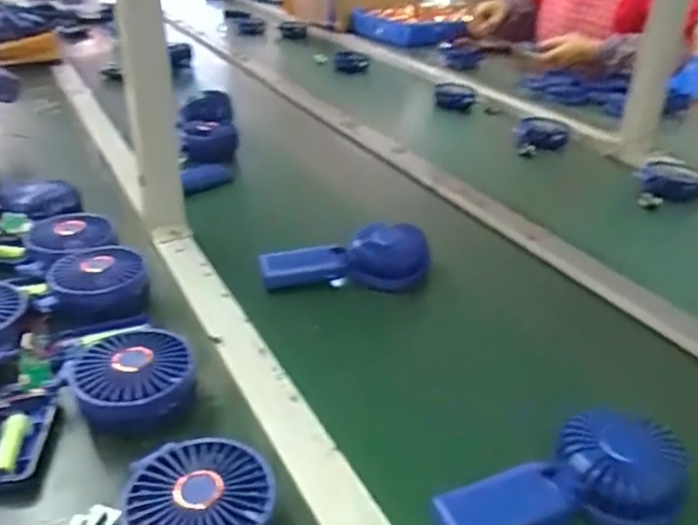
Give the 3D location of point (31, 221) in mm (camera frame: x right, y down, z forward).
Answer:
(-342, -44, 661)

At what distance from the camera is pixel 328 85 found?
1.50 metres

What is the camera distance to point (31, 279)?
23.60 inches

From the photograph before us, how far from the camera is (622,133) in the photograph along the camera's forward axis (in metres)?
1.04

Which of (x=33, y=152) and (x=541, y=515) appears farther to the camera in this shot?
(x=33, y=152)

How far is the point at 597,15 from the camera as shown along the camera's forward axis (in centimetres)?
148.0

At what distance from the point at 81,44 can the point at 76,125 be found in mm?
634

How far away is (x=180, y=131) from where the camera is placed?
91.0 cm

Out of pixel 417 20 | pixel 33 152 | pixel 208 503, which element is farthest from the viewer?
pixel 417 20

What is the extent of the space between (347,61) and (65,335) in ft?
3.54

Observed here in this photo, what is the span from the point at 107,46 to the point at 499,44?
99.4 centimetres

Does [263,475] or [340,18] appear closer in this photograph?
[263,475]

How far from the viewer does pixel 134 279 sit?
1.860 ft

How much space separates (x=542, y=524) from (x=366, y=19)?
1561 mm

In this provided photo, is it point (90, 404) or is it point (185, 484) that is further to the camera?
point (90, 404)

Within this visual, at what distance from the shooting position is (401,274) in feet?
2.13

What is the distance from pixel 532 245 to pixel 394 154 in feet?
1.12

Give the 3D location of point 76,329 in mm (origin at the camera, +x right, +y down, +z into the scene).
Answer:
(-242, 59, 546)

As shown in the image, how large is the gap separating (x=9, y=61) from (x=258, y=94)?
0.50 m

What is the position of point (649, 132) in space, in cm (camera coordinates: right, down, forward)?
(50.5, -21.8, 103.1)

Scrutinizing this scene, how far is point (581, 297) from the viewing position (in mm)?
670

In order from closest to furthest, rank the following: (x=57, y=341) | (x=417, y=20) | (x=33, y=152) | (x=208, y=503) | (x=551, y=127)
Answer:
(x=208, y=503) → (x=57, y=341) → (x=33, y=152) → (x=551, y=127) → (x=417, y=20)

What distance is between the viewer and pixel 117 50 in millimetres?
1421
